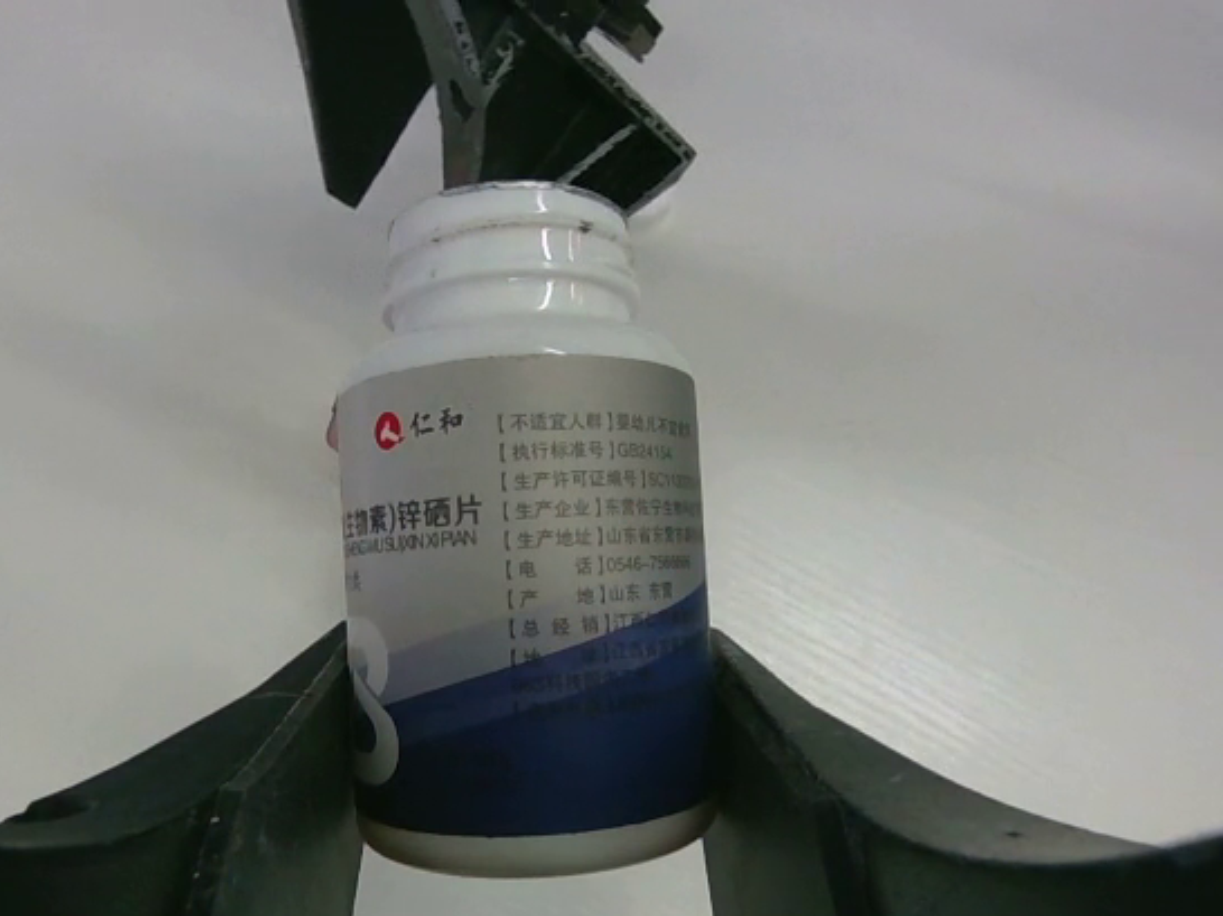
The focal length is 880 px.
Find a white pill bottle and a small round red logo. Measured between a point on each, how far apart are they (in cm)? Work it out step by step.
White pill bottle: pixel (523, 513), depth: about 10.1 cm
Small round red logo: pixel (388, 426), depth: about 10.7 cm
Difference in the image plane: about 2.0 cm
Depth difference = 10.7 - 10.1 = 0.6 cm
Total distance = sqrt(difference in the image plane^2 + depth difference^2) = sqrt(2.0^2 + 0.6^2) = 2.1 cm
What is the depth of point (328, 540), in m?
0.32
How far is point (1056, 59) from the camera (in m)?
0.41
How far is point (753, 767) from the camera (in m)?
0.10
